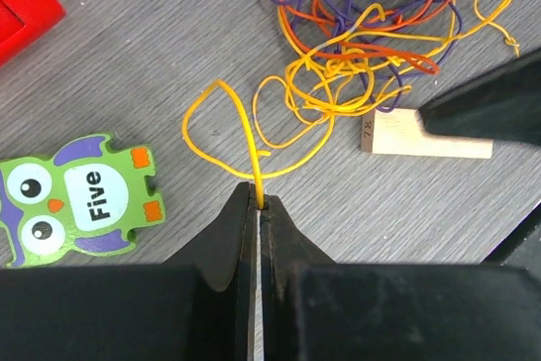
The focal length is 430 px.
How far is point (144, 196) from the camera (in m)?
0.193
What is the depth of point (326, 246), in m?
0.236
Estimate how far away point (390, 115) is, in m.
0.224
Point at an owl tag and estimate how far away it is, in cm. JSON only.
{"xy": [76, 197], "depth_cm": 18.6}
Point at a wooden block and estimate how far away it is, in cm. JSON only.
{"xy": [394, 134], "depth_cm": 22.5}
